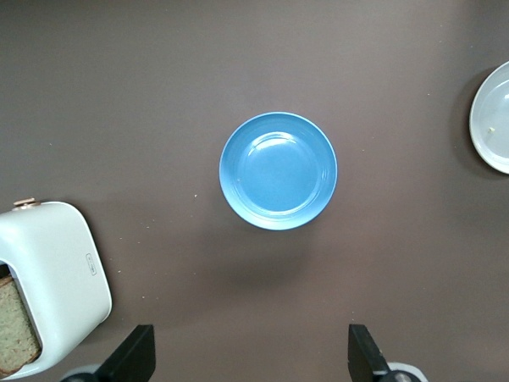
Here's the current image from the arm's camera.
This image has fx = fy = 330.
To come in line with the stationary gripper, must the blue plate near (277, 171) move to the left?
yep

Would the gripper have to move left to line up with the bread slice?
yep

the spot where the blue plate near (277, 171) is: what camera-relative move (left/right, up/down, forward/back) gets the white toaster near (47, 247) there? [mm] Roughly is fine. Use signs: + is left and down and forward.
-325, -119, 111

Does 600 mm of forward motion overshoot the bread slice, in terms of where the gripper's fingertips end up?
yep

